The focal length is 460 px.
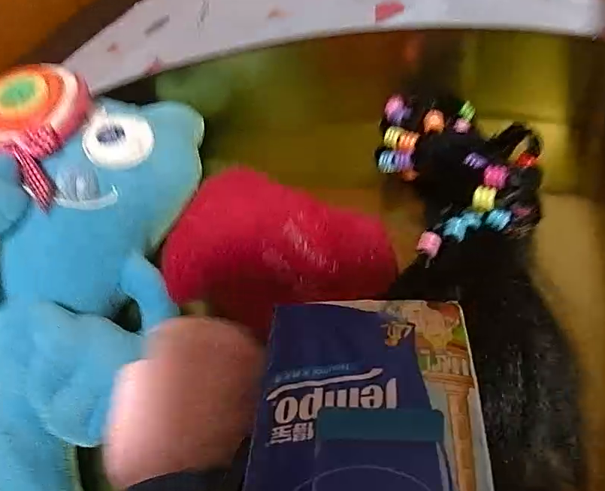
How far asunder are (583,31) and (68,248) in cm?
29.7

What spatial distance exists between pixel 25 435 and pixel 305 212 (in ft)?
0.401

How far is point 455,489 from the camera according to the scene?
7.9 cm

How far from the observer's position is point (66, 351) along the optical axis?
0.134 meters

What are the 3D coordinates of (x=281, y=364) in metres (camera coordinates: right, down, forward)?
(-0.005, 0.029, 0.109)

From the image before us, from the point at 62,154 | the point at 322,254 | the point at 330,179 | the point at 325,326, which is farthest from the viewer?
the point at 330,179

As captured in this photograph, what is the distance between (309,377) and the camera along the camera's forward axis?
0.343ft

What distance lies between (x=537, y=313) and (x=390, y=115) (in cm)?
9.8

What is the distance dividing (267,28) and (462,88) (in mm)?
188

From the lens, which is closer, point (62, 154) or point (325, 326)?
point (325, 326)

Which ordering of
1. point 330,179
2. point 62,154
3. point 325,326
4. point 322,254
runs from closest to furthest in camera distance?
point 325,326 < point 322,254 < point 62,154 < point 330,179

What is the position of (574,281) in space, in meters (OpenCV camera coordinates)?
(0.095, 0.010, 0.142)

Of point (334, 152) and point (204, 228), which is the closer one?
point (204, 228)

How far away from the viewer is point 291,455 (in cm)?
8.8

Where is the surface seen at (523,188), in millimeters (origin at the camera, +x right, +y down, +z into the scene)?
(68, -20, 133)

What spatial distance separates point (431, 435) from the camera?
89 millimetres

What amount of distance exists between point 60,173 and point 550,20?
0.282m

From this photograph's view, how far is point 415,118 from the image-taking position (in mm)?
170

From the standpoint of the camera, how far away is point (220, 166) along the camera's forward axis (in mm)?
237

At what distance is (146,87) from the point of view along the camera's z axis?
0.235 metres

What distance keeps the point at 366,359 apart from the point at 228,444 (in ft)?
0.142

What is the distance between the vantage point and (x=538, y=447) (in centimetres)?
10.4
